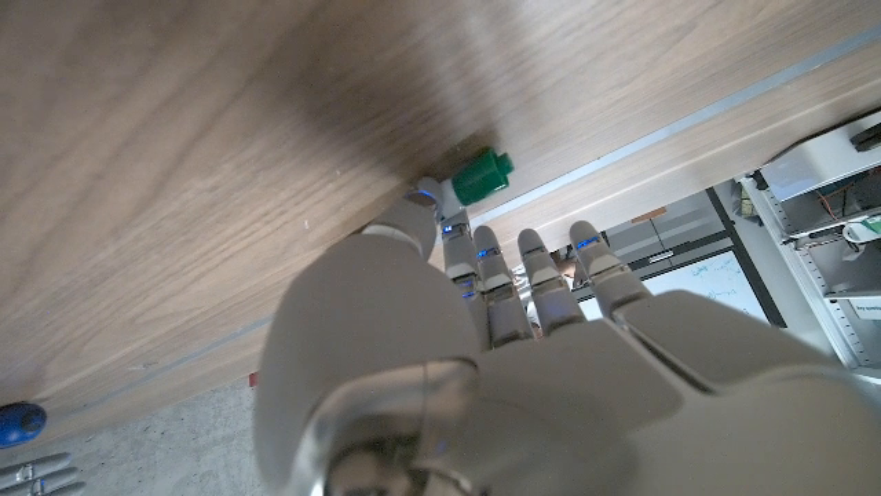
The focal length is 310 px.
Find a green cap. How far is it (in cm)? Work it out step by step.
Location: (482, 178)
Edges: (454, 189), (510, 161)
Apparent span = √((510 − 454)² + (189 − 161)²) = 63 px
Physical span ≈ 2.7 cm
Distance from the camera = focal length × physical span ÷ apparent span = 310 × 2.7 ÷ 63 = 13.3 cm
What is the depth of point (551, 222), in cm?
30.6
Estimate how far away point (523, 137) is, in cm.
14.4
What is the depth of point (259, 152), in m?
0.102
